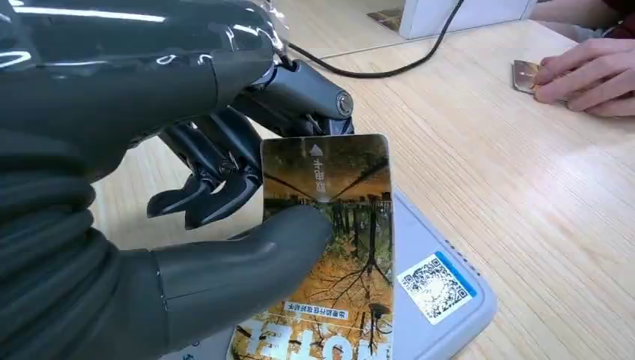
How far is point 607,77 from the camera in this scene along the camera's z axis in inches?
9.58

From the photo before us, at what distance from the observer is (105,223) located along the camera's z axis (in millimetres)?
160

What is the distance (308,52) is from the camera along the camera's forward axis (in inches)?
11.13

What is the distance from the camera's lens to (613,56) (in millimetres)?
240

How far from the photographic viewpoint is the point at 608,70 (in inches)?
9.44

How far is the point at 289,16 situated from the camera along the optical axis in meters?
0.34

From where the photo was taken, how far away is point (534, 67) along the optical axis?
307 millimetres

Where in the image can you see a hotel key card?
(329, 247)

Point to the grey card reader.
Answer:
(442, 300)
